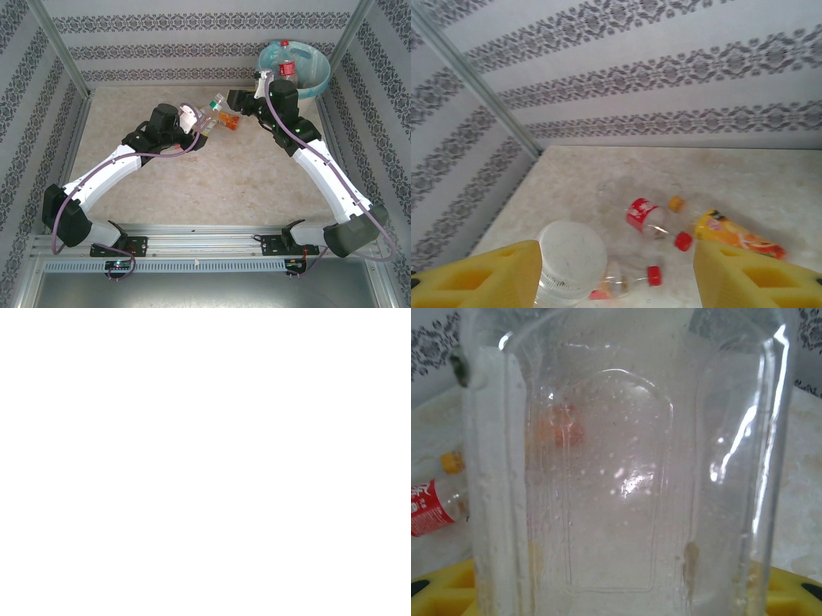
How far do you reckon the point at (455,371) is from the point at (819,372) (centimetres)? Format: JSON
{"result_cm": 74.1}
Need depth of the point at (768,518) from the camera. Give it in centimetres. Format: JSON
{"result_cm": 36.7}
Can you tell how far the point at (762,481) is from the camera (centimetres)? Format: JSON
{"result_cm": 39.9}
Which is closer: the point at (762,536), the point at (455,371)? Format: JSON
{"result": "point at (762,536)"}
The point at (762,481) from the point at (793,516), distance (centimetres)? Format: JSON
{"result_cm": 6.5}
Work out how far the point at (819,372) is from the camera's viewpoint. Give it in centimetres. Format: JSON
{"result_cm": 53.8}
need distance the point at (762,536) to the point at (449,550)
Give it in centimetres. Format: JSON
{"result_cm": 42.4}
